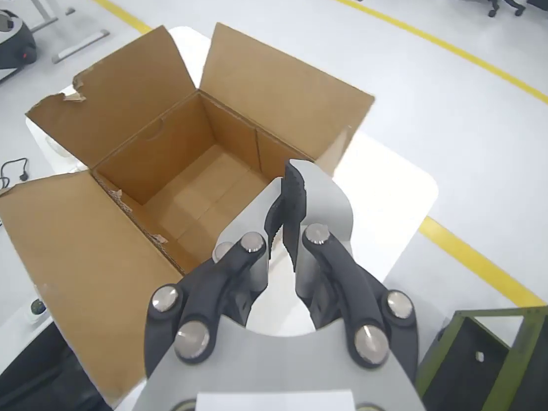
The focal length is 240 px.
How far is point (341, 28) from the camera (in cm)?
173.8
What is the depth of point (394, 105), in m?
1.369
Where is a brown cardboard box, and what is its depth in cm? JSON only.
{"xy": [175, 158], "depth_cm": 50.5}
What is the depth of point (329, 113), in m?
0.339
